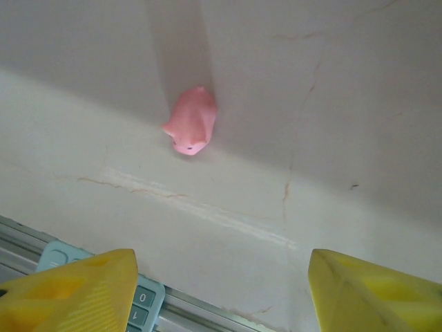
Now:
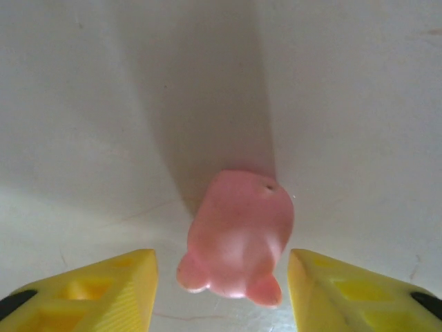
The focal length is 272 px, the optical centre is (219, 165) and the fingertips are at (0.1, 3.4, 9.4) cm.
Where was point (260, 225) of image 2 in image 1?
[197, 105]
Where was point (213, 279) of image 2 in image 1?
[176, 131]
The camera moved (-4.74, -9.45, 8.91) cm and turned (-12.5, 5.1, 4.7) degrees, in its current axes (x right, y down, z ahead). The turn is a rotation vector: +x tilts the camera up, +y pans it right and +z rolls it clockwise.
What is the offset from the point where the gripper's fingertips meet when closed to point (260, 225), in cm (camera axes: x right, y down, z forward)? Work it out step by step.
In image 1: (197, 105)
Lens distortion: small
Without the rotation = (197, 105) rotated by (12.5, -5.1, -4.7) degrees = (162, 41)
Parallax in y = 41 - 225 = -184 px
Pixels from centre = 41 - 165 = -124 px
Depth = (focal length * move down - pixels from centre * move ahead) / parallax = (272 * (-9.45) - (-124) * 8.91) / (-184) = (-2570.4 - (-1104.84)) / (-184) = -1465.56 / (-184) = 8.0 cm
Right of the camera = (x - centre x) * depth / focal length = (260 - 219) * 8.0 / 272 = 1.2 cm
Down from the camera = (y - centre y) * depth / focal length = (225 - 165) * 8.0 / 272 = 1.8 cm
Offset = (right, down, depth) - fingertips = (1.2, 1.8, 8.0) - (0.1, 3.4, 9.4) = (1.1, -1.6, -1.4) cm
Between the fingers? no
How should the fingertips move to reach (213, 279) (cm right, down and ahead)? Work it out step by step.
In image 1: (176, 131)
Lens distortion: small
Without the rotation = (176, 131) rotated by (12.5, -5.1, -4.7) degrees = (142, 72)
Parallax in y = 72 - 279 = -207 px
Pixels from centre = 72 - 165 = -93 px
Depth = (focal length * move down - pixels from centre * move ahead) / parallax = (272 * (-9.45) - (-93) * 8.91) / (-207) = (-2570.4 - (-828.63)) / (-207) = -1741.77 / (-207) = 8.4 cm
Right of the camera = (x - centre x) * depth / focal length = (213 - 219) * 8.4 / 272 = -0.2 cm
Down from the camera = (y - centre y) * depth / focal length = (279 - 165) * 8.4 / 272 = 3.5 cm
Offset = (right, down, depth) - fingertips = (-0.2, 3.5, 8.4) - (0.1, 3.4, 9.4) = (-0.3, 0.1, -1.0) cm
Between the fingers? yes
